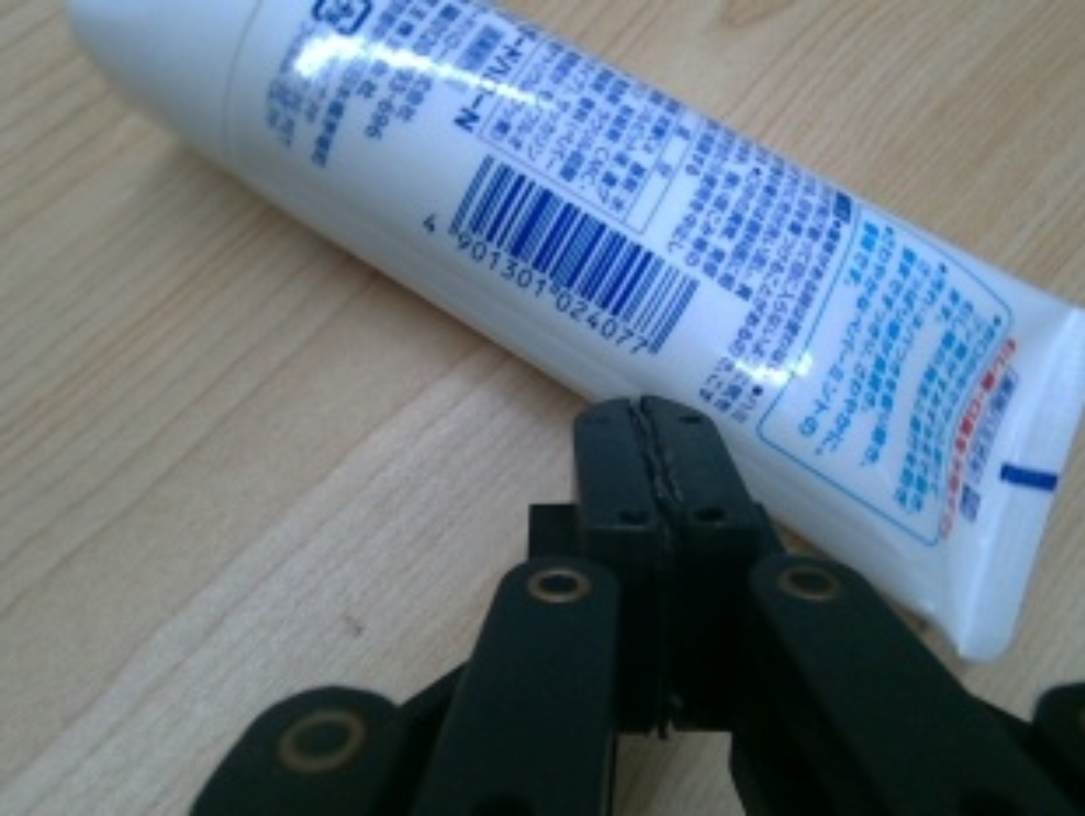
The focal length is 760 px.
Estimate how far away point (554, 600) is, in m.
0.07
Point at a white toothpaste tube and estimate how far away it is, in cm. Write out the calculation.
Location: (666, 264)
Endpoints: (520, 351), (681, 105)
Size in the image = sqrt((681 - 520)^2 + (351 - 105)^2) = 294 px
Real size ≈ 4.2 cm
Distance = focal length * real size / size in the image = 760 * 4.2 / 294 = 10.9 cm
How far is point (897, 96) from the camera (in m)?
0.14
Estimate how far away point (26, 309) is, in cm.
12.1
